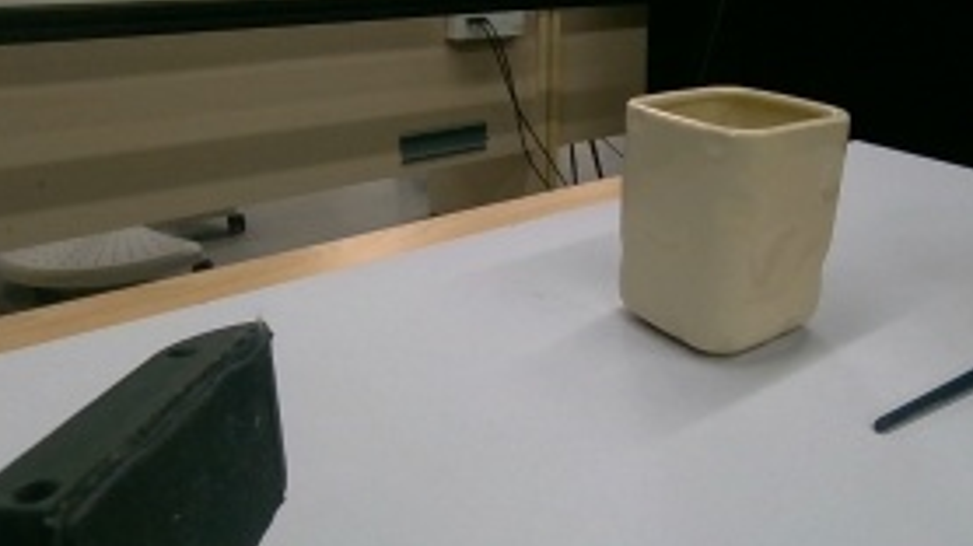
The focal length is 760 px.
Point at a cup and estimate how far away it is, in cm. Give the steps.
Pixel: (729, 218)
Endpoints: (621, 212), (830, 231)
Span in pixels = √((830 - 621)² + (231 - 212)²) = 210 px
Physical span ≈ 9.6 cm
Depth = focal length · physical span / span in pixels = 760 · 9.6 / 210 = 34.7 cm
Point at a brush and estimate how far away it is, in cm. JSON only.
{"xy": [946, 393], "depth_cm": 32.7}
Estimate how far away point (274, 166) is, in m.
1.446
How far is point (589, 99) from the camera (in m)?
1.794
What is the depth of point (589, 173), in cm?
195.1
